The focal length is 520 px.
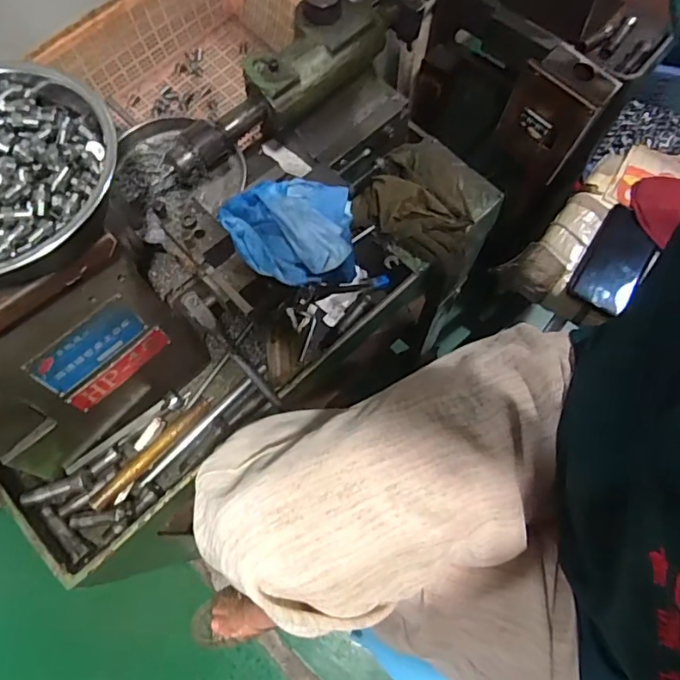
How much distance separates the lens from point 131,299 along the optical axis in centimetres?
47.3

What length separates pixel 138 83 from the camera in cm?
74.1

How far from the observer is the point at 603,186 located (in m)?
0.74

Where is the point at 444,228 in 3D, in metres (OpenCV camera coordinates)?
(0.132, -0.141, 0.664)

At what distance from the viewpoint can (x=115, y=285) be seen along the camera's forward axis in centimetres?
45.0

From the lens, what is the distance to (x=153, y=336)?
0.53 meters

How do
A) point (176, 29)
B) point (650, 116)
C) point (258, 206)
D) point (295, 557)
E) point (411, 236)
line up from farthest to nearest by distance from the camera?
point (650, 116), point (176, 29), point (411, 236), point (258, 206), point (295, 557)

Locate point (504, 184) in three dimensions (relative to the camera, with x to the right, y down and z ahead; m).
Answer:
(0.364, -0.343, 1.159)

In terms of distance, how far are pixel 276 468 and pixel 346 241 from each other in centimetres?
21.3

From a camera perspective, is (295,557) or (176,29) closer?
(295,557)

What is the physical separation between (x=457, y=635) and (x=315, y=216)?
14.36 inches

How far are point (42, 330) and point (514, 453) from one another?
386 millimetres

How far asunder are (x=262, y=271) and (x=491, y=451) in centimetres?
24.0

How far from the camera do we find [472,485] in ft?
1.28

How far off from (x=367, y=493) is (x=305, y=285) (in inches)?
7.50

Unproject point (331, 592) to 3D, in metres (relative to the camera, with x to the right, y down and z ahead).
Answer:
(-0.006, 0.173, 0.360)

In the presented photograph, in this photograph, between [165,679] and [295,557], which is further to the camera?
[165,679]

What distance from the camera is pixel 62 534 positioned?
0.57m

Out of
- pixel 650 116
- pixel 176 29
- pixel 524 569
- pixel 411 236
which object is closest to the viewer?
pixel 524 569

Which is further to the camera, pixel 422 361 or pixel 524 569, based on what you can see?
pixel 422 361

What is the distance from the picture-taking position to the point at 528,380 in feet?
1.43

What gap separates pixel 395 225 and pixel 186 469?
38.7cm

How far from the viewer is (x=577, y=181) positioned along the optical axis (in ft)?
3.51
